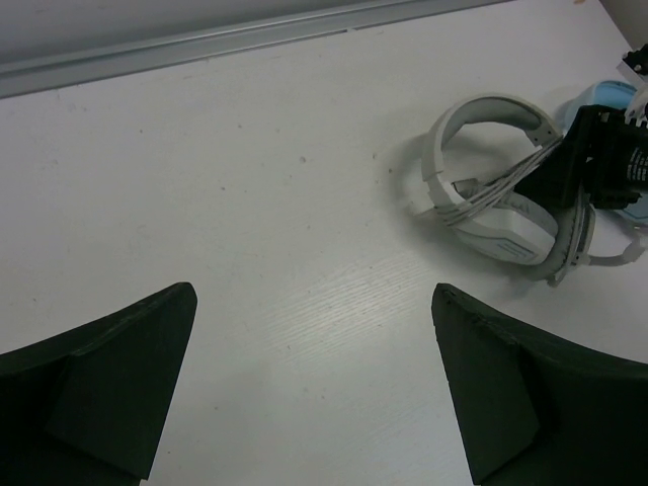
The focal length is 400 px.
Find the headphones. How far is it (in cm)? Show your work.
Location: (498, 222)
Endpoints: (453, 106), (568, 270)
Size in the image = sqrt((568 - 453)^2 + (270 - 106)^2) = 200 px
Real size: about 21.8 cm
Distance from the camera = focal length * real size / size in the image = 400 * 21.8 / 200 = 43.6 cm
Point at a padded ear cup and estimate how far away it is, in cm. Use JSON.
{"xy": [513, 201], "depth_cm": 40.8}
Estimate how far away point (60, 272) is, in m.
0.368
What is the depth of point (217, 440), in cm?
35.7
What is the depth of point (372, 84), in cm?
51.5
